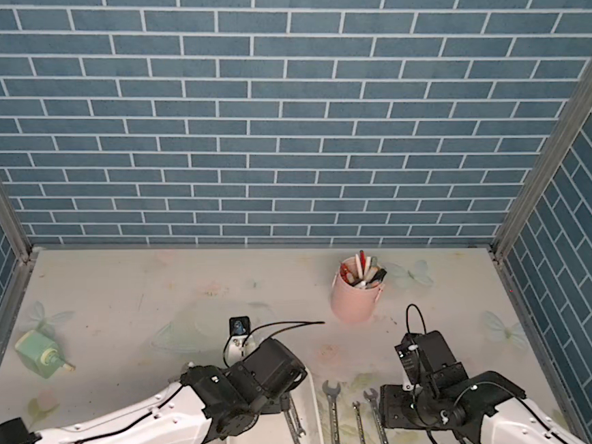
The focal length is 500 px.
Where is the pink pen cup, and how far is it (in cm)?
(357, 289), 100.7 cm
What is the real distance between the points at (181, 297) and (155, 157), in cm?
30.8
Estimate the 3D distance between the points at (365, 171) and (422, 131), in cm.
13.9
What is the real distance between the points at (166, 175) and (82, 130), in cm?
19.3
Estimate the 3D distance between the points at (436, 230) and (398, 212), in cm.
11.2
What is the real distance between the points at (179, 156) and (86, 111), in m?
0.201
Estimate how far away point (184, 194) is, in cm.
115.1
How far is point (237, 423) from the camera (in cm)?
59.0
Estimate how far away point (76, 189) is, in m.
1.132
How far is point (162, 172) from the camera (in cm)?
110.3
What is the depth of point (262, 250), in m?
1.267
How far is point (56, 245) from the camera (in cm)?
126.5
